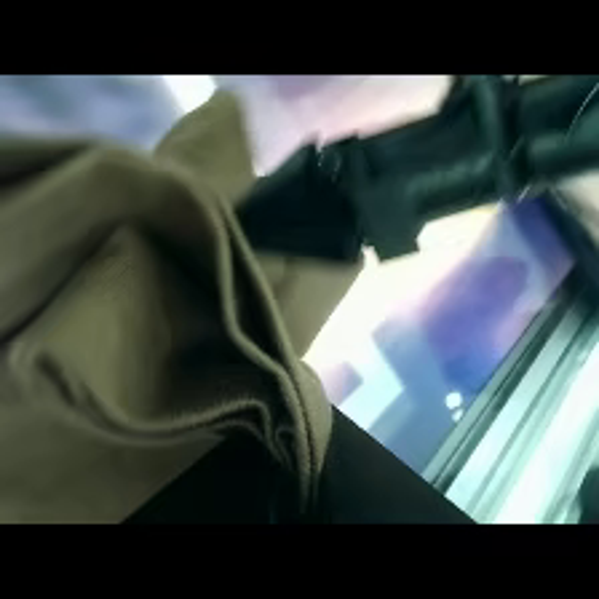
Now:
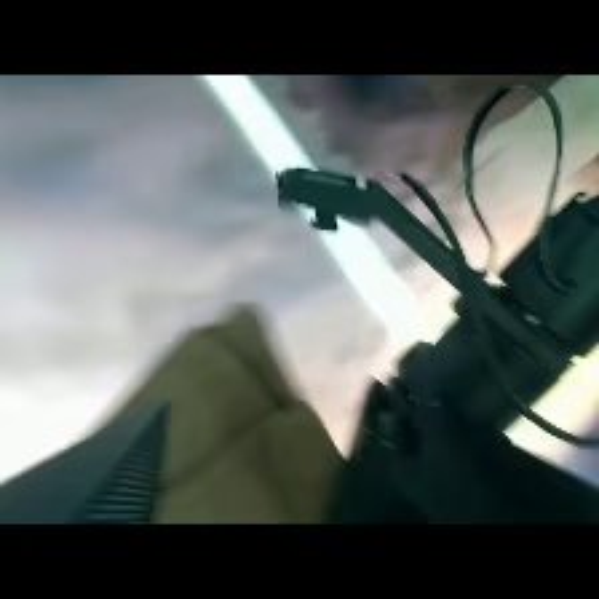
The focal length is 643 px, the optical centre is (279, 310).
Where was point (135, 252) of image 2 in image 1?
[99, 114]
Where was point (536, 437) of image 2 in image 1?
[396, 276]
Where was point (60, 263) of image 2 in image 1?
[41, 118]
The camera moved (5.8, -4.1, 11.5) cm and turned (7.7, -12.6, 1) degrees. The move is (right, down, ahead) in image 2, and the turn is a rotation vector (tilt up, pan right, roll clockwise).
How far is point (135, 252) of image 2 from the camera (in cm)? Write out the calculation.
Same point in image 1: (99, 114)
Lens distortion: small
Without the rotation = (99, 114) rotated by (-7.7, 12.6, -1) degrees = (246, 212)
Parallax in x = 246 − 135 = 111 px
Pixels from centre = 246 − 279 = -33 px
Depth = (focal length × move right − pixels from centre × move ahead) ÷ parallax = (643 × 5.8 − (-33) × 11.5) ÷ 111 = (3729.4 − (-379.5)) ÷ 111 = 4108.9 ÷ 111 = 37.0 cm
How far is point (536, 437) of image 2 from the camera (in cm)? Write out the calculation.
Same point in image 1: (396, 276)
Lens distortion: small
Without the rotation = (396, 276) rotated by (-7.7, 12.6, -1) degrees = (551, 360)
Parallax in y = 360 − 437 = -77 px
Pixels from centre = 360 − 310 = 50 px
Depth = (focal length × move down − pixels from centre × move ahead) ÷ parallax = (643 × (-4.1) − 50 × 11.5) ÷ (-77) = (-2636.3 − 575) ÷ (-77) = -3211.3 ÷ (-77) = 41.7 cm
